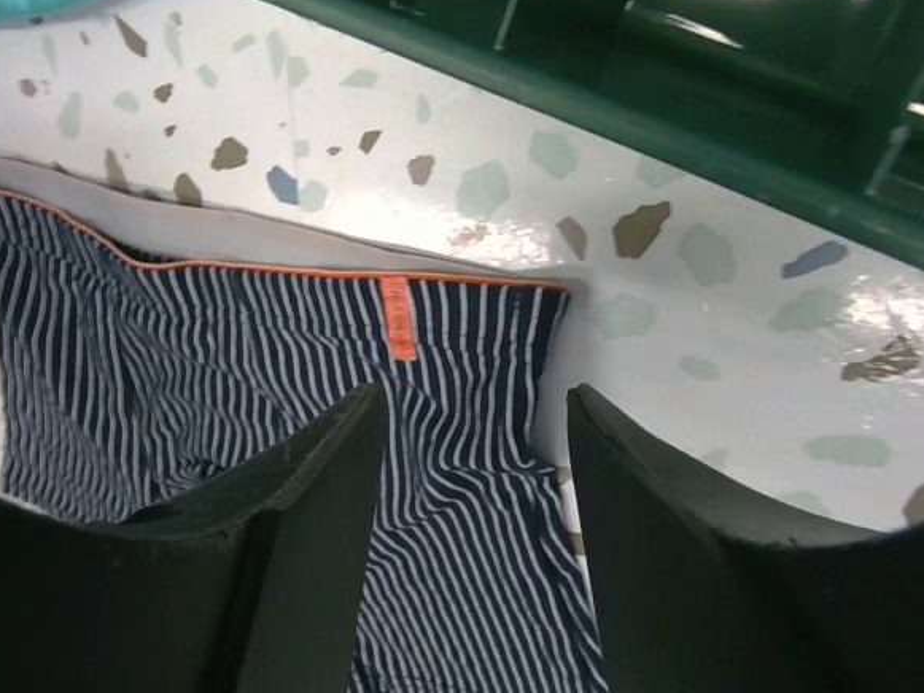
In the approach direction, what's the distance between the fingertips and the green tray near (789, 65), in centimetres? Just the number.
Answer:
5.9
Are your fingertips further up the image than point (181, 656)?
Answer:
yes
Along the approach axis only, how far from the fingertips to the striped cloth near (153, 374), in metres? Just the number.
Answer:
0.087
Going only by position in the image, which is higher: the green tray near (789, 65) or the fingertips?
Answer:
the green tray near (789, 65)
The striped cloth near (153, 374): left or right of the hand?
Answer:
left
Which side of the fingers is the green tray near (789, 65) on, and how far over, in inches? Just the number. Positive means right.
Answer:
3.0
